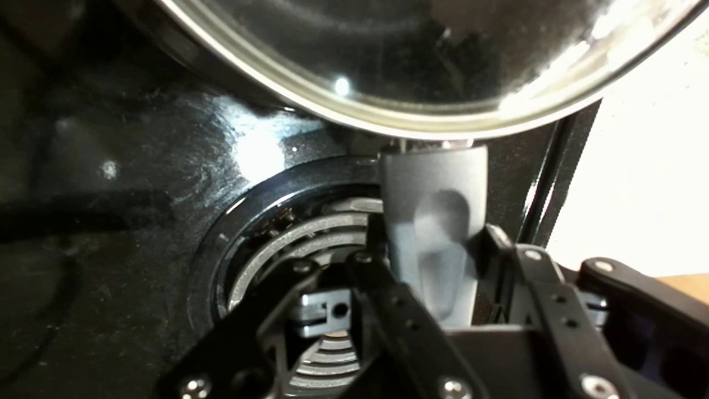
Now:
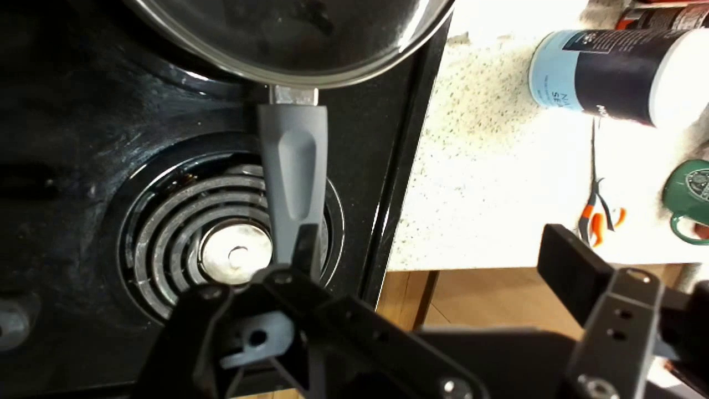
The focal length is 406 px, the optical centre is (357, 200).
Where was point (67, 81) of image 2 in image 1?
[130, 115]
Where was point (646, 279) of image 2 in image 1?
on the gripper
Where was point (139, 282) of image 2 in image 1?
hidden
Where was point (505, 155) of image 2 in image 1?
[687, 143]
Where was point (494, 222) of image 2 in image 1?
[659, 229]
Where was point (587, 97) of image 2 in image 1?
out of view
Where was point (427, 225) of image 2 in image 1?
[572, 239]
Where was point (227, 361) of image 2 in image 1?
on the gripper
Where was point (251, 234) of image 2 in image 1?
hidden
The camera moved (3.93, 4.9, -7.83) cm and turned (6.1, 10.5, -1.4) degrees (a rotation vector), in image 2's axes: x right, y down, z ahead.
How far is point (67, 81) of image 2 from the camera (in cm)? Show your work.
In image 1: (130, 115)
Lens distortion: small
With the camera's turn undone = (130, 115) rotated by (-6.1, -10.5, 1.4) degrees = (28, 144)
Disparity in y = 144 - 81 = 63 px
Pixels from centre = 144 - 200 = -56 px
Depth = (focal length * move down - pixels from centre * move ahead) / disparity = (406 * 4.9 - (-56) * (-7.83)) / 63 = (1989.4 - 438.48) / 63 = 1550.92 / 63 = 24.6 cm
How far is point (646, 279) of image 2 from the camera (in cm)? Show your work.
In image 1: it moves with the camera, so can't triangulate
Depth ≈ 11.5 cm
